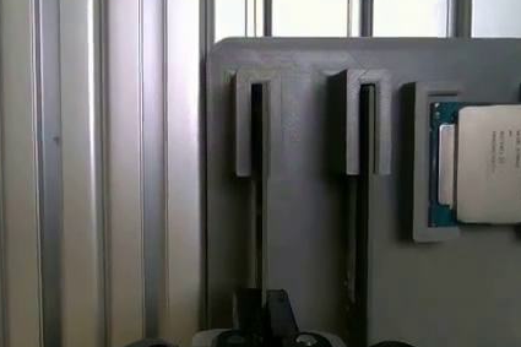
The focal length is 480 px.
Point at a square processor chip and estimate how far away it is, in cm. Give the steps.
Position in the image: (500, 157)
Edges: (501, 104), (501, 223)
Size in the image = 223 − 104 = 119 px
Real size ≈ 4.2 cm
Depth = focal length × real size / size in the image = 480 × 4.2 / 119 = 16.9 cm
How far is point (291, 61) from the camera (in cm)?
17.8
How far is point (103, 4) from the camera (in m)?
0.184
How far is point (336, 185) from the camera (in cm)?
18.1
